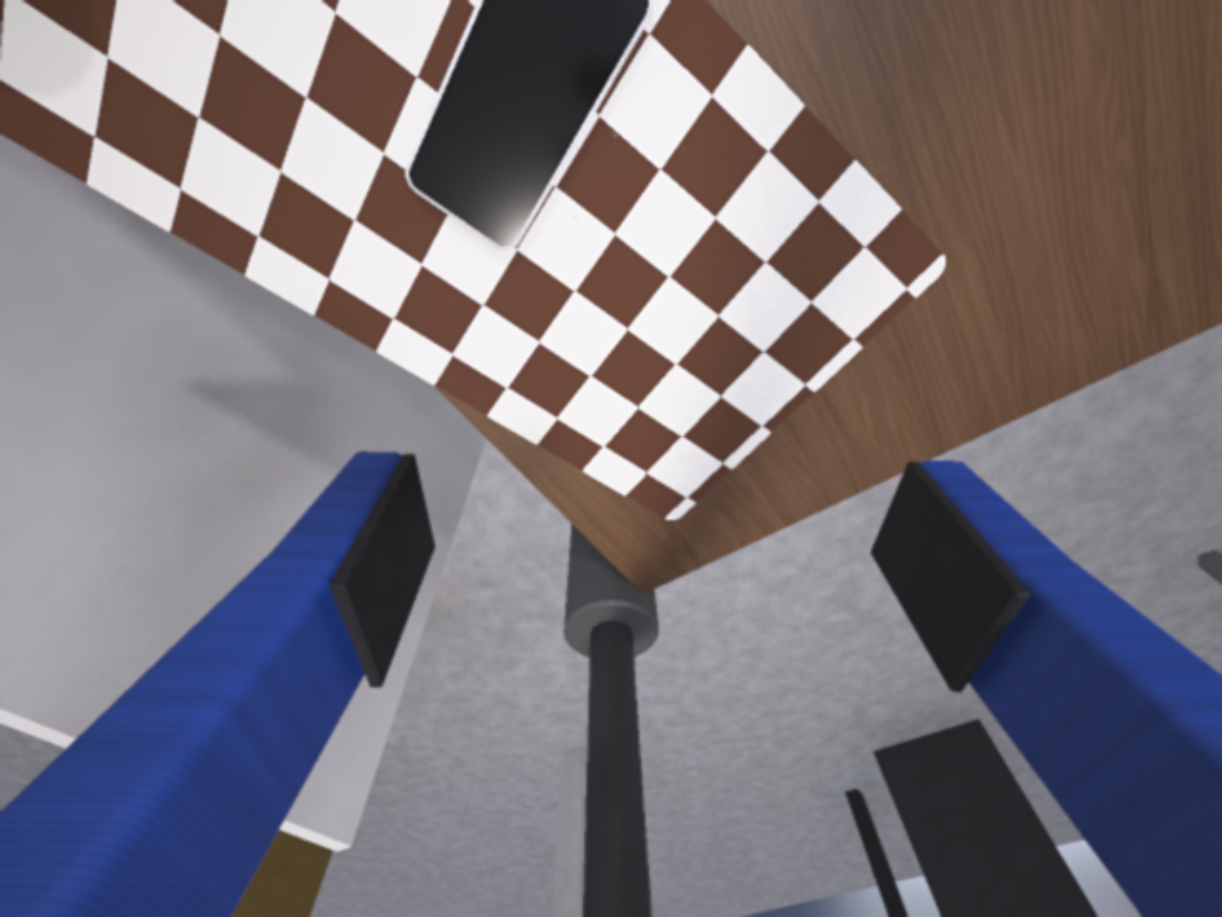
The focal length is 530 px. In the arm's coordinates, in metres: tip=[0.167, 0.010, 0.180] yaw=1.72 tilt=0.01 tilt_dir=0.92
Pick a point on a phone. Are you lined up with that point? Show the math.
Phone: pixel (518, 107)
Spot straight below the gripper: (618, 213)
Gap right in the image ≈ -0.052 m
Gap up in the image ≈ 0.049 m
Image right, in the arm's axes = (cos(yaw), sin(yaw)) = (cos(1.72), sin(1.72)) = (-0.149, 0.989)
Image up, in the arm's axes = (-sin(yaw), cos(yaw)) = (-0.989, -0.149)
Move = gap right × image right + gap up × image up = -0.052 × (-0.149, 0.989) + 0.049 × (-0.989, -0.149) = (-0.041, -0.059) m
Target = tip + move = (0.167, 0.010) + (-0.041, -0.059) = (0.126, -0.049) m
Length of the move = √((-0.041)² + (-0.059)²) = 0.072 m
Lined up (within 0.02 m)? 0.072 ≥ 0.02, so no
